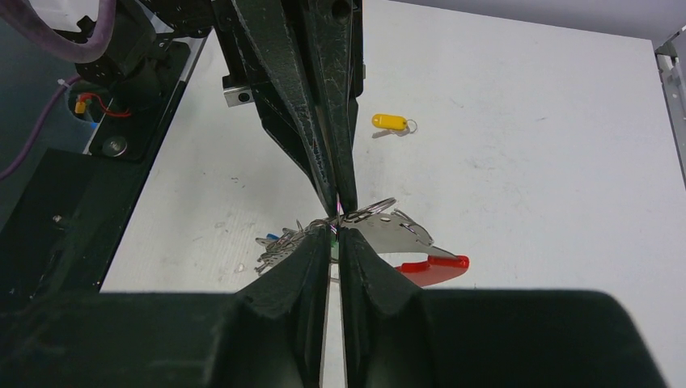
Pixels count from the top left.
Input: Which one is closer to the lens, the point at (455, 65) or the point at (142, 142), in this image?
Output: the point at (142, 142)
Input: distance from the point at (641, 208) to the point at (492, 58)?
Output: about 29.1 cm
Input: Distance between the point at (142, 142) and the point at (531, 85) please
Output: about 55.6 cm
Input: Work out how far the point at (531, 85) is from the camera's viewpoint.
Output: about 52.3 cm
